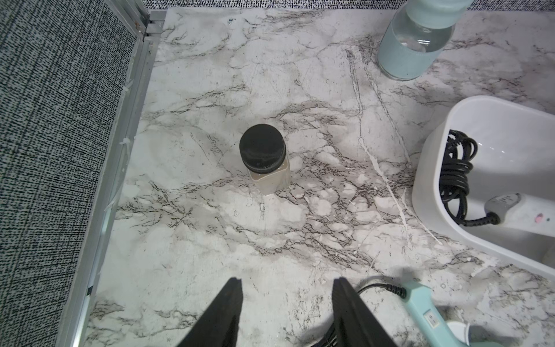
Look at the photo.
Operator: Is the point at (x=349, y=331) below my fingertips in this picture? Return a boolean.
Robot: True.
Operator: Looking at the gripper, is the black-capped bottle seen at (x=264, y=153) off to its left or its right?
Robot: left
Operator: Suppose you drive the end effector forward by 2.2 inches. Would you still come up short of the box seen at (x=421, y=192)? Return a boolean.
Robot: true
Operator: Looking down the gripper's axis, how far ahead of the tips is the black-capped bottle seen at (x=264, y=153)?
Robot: I'd say 0.103 meters.
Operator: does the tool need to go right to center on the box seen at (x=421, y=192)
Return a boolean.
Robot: true
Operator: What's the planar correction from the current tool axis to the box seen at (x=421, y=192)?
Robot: You'd move 0.161 meters right and 0.030 meters down.
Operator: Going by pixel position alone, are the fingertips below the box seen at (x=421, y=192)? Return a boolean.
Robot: True.
